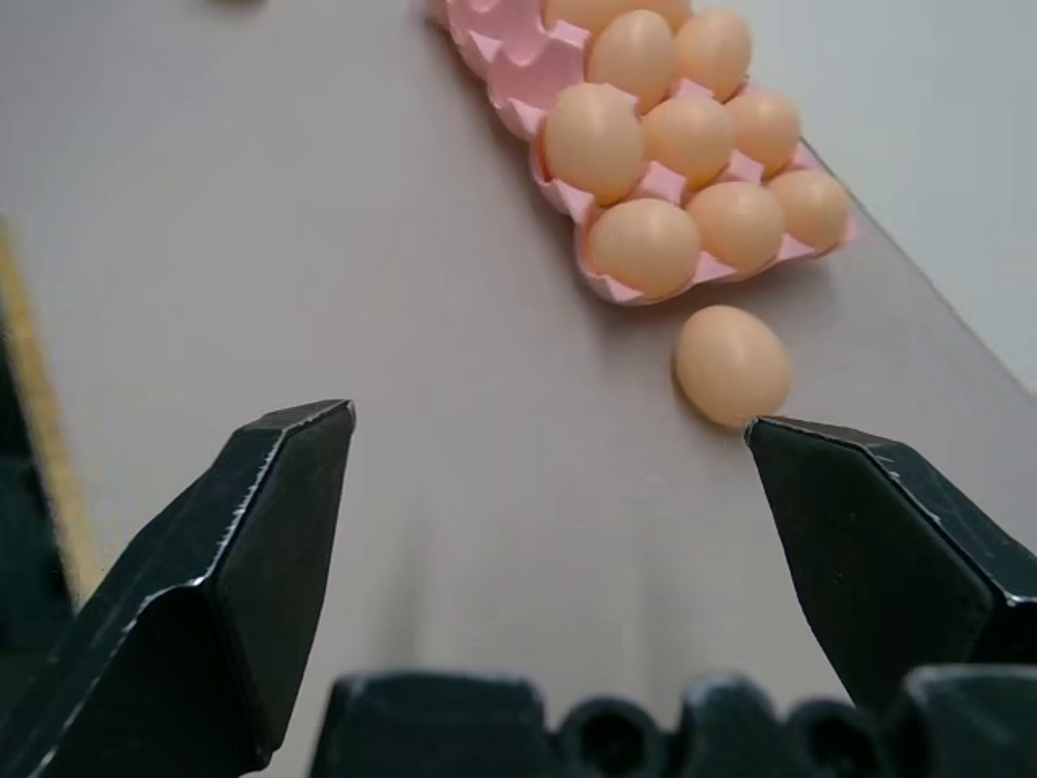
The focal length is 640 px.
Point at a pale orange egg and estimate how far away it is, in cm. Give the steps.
Pixel: (733, 365)
Edges: (694, 404), (768, 329)
Apparent size = sqrt((768 - 694)^2 + (404 - 329)^2) = 105 px
Real size: about 3.8 cm
Distance from the camera = focal length * real size / apparent size = 640 * 3.8 / 105 = 23.2 cm
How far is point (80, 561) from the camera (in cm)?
17.2
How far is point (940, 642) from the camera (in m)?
0.063
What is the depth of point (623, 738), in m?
0.056
